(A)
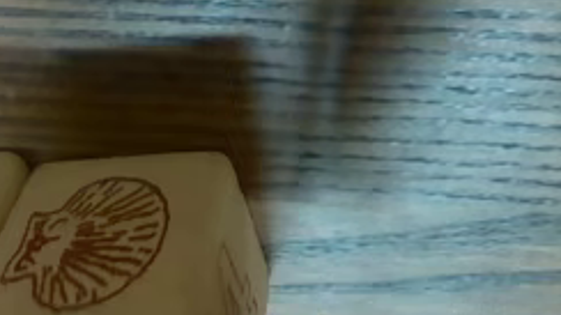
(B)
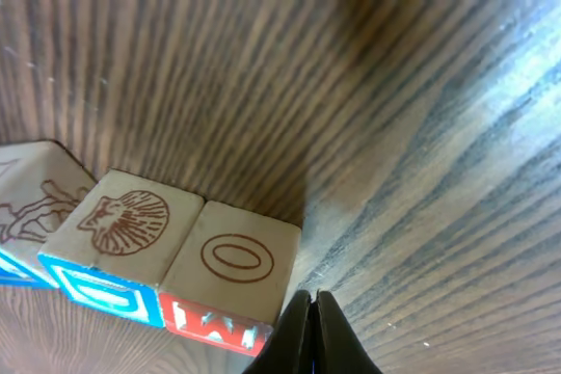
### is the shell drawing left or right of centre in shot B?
left

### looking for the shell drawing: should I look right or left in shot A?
left

